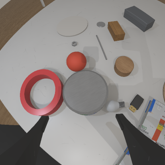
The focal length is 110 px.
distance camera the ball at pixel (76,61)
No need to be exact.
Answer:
Its depth is about 8 inches.
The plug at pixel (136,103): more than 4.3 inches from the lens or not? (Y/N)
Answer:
Y
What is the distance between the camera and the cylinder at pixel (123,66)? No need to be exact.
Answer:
Around 9 inches.
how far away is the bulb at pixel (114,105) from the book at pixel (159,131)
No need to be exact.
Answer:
Estimated: 4 inches.
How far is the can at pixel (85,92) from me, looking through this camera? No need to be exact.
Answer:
Roughly 8 inches from the viewpoint.
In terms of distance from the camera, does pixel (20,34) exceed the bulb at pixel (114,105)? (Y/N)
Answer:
Y
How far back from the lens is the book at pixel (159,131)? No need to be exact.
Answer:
The book at pixel (159,131) sits about 7 inches away.
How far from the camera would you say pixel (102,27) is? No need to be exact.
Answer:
It's roughly 11 inches from the lens.
